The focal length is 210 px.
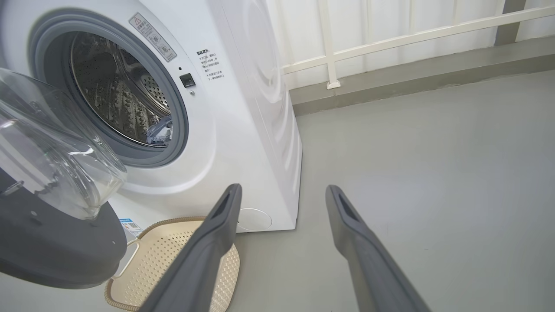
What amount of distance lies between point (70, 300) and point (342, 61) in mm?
1401

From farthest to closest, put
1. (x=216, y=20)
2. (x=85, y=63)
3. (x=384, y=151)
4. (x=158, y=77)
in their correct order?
(x=384, y=151) → (x=85, y=63) → (x=158, y=77) → (x=216, y=20)

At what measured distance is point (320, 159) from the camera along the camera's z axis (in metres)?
0.78

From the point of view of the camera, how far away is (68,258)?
0.723ft

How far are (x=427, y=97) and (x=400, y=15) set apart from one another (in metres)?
0.37

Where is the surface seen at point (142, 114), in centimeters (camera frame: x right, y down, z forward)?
(-39.0, -11.5, 60.3)

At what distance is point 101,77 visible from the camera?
537 millimetres

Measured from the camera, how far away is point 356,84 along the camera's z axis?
1.01 metres

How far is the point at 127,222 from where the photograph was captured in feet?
2.10

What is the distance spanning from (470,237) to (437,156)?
0.884 ft

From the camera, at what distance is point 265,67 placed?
474mm

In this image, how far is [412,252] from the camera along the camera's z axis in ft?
1.44

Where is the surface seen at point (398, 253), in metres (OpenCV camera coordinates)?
(0.255, 0.209, 0.445)

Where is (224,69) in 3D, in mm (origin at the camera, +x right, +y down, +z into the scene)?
(-81, -130, 322)

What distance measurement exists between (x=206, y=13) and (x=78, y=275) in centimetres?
35.7

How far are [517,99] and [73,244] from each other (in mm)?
1201

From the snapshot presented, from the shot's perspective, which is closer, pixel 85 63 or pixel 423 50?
pixel 85 63

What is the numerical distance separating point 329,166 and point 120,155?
600mm

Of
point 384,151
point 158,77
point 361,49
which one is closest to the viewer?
point 158,77

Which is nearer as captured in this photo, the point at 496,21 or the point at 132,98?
the point at 132,98

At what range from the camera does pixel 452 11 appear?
854 mm

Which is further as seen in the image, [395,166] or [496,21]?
[496,21]

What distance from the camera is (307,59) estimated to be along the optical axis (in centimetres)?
103.1
